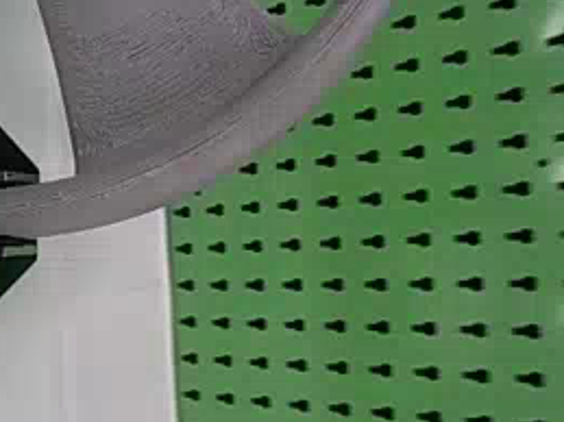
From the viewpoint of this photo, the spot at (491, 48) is 53.2 cm away.
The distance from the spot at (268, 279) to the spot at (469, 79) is 32.4 cm.
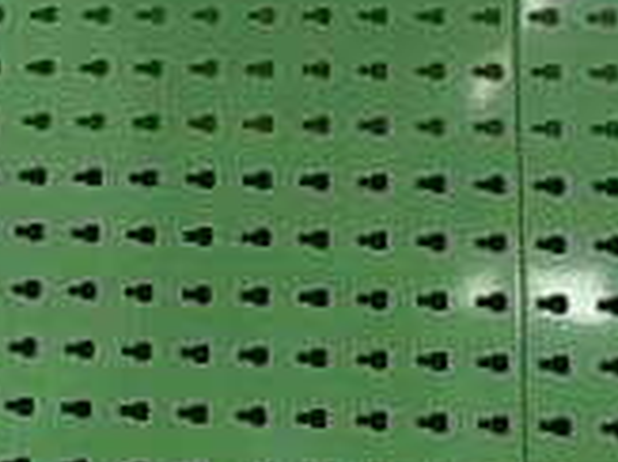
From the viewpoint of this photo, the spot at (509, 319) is 65.6 cm away.
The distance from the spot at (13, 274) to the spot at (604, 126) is 48.9 cm.
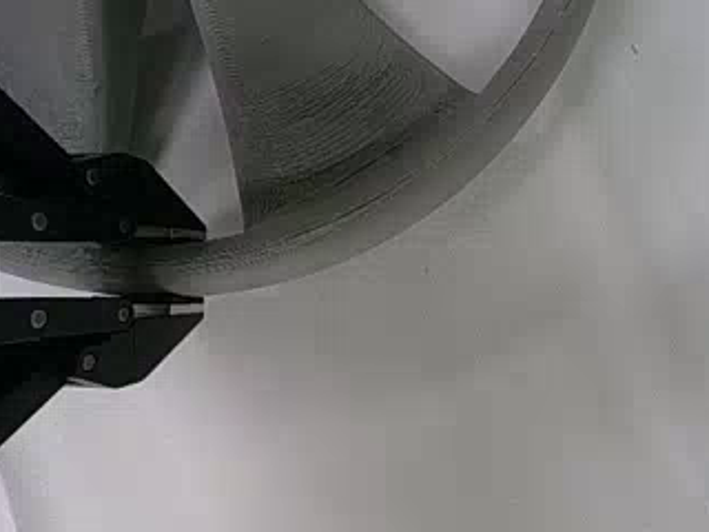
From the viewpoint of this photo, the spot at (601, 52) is 17.7 cm away.
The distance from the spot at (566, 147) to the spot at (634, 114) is 2.9 cm.
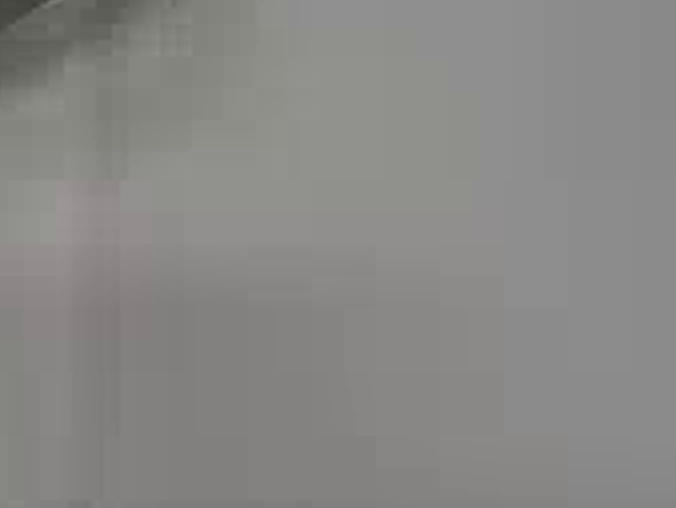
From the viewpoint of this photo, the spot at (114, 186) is 28.3 cm away.
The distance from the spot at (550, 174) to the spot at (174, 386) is 16.4 cm.
